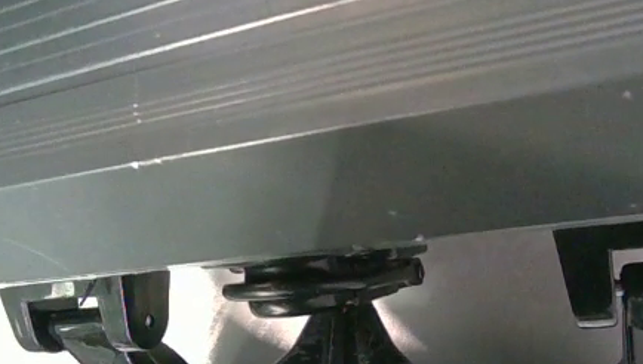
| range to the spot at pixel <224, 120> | 3 inches |
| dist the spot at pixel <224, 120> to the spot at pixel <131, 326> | 3 inches |
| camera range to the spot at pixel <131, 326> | 5 inches |
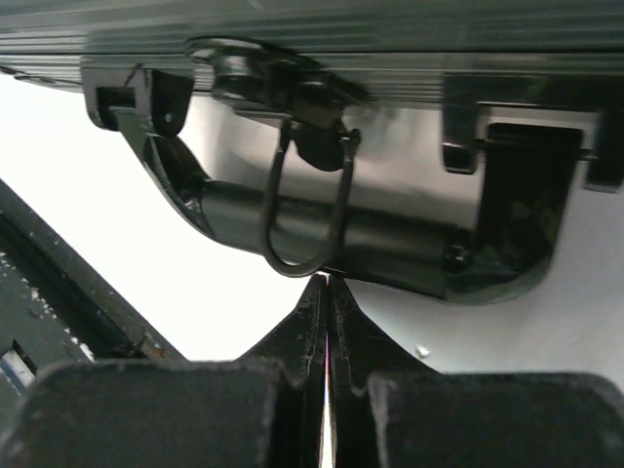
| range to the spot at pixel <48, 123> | 10 inches |
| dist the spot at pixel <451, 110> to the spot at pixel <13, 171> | 11 inches |
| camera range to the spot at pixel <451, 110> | 3 inches |
